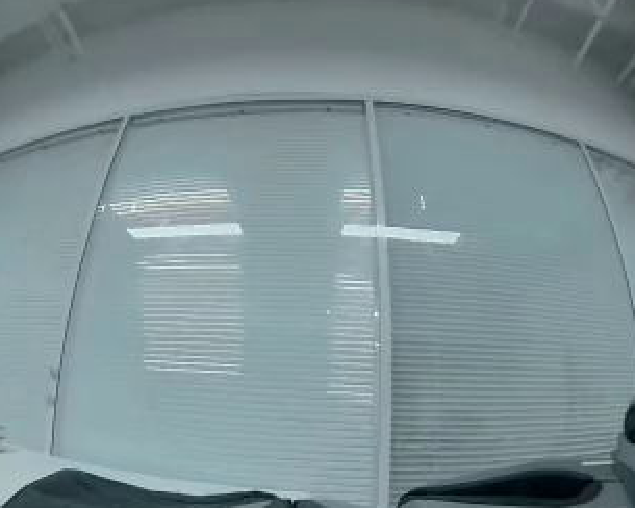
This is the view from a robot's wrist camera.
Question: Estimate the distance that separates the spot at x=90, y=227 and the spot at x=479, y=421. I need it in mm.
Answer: 1599 millimetres

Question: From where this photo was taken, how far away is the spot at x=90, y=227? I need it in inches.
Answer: 44.7 inches

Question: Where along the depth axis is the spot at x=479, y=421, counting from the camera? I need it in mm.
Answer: 821 millimetres

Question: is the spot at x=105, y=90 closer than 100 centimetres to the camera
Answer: No

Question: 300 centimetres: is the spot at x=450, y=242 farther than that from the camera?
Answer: No

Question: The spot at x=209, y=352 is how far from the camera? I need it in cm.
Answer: 91.2 centimetres

